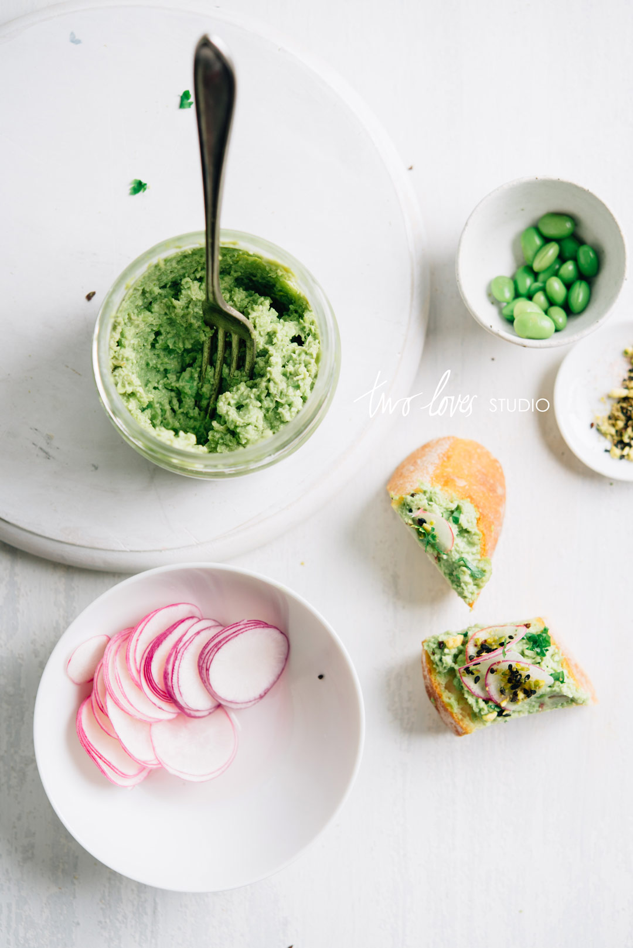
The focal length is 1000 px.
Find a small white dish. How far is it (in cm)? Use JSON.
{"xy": [261, 771], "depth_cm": 47.1}
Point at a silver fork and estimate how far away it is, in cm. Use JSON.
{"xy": [214, 170], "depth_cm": 34.2}
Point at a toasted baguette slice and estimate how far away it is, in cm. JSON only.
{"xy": [489, 711], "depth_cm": 46.9}
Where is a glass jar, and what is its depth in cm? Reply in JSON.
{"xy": [240, 454], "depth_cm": 40.7}
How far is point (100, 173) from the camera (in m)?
0.456
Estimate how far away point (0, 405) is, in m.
0.458
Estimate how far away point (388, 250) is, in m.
0.468
